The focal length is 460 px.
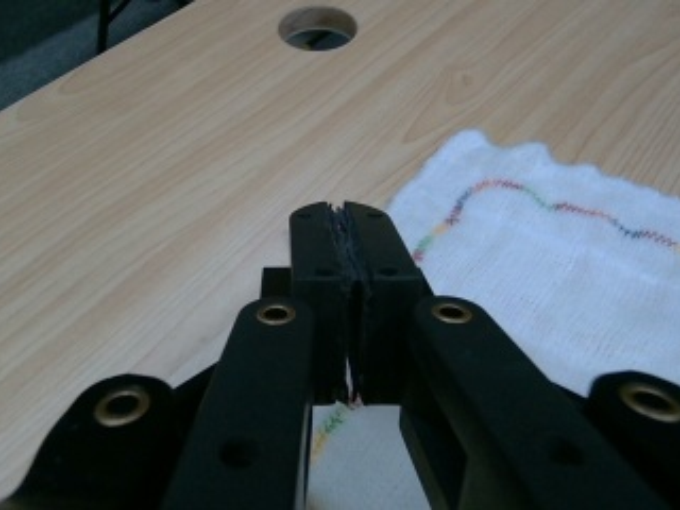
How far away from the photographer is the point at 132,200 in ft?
0.69

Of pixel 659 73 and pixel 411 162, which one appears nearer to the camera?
pixel 411 162

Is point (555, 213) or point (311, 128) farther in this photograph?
point (311, 128)

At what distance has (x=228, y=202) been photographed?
0.697 feet

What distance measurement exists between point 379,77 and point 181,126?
0.375ft

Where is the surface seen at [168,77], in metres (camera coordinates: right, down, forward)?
(-0.100, -0.103, 0.260)

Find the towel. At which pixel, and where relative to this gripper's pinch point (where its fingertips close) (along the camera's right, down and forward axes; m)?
[598, 264], offset (0.108, 0.002, 0.092)

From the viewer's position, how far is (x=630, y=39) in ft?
0.96

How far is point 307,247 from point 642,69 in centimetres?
27.7

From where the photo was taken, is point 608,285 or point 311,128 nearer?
point 608,285

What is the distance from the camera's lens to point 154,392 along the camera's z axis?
0.208 feet

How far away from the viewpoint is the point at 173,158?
0.743 feet

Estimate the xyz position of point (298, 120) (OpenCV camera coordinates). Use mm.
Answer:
(-22, -72, 244)

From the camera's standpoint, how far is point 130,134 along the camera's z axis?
23.4 centimetres

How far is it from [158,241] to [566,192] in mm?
190

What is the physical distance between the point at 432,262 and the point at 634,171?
4.59 inches

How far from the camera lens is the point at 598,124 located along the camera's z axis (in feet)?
0.82

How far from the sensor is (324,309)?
8.7 centimetres
